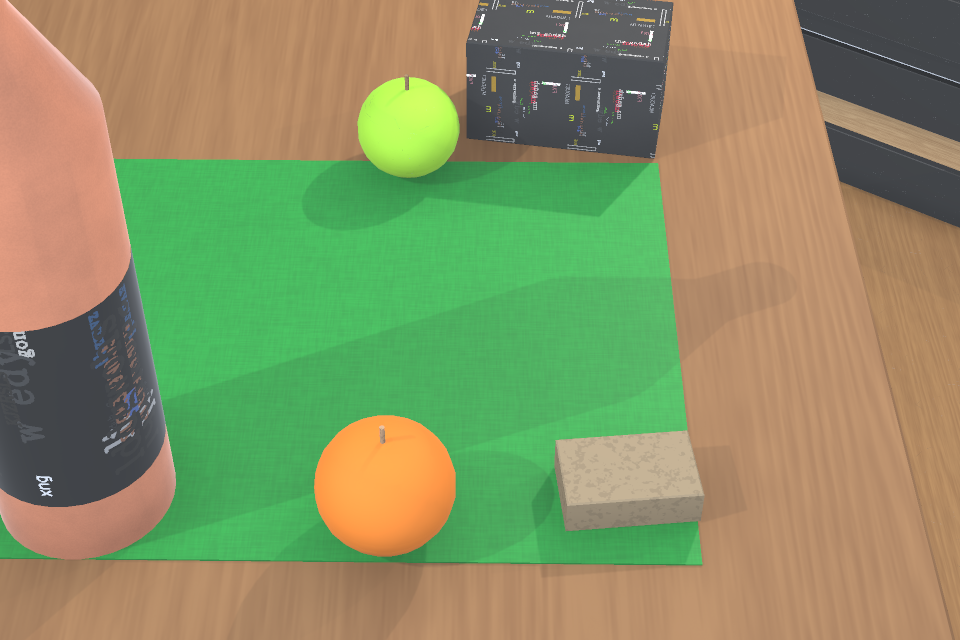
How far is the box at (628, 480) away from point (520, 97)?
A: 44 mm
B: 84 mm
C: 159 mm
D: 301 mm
D
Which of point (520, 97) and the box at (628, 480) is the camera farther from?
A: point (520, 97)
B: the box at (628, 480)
A
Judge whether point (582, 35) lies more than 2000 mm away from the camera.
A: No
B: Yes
A
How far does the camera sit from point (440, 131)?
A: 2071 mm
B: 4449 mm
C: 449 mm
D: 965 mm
D
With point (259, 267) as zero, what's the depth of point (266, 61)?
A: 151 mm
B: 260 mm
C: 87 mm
A
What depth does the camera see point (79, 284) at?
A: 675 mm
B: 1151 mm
A
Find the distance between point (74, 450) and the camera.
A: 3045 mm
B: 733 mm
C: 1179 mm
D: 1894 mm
B
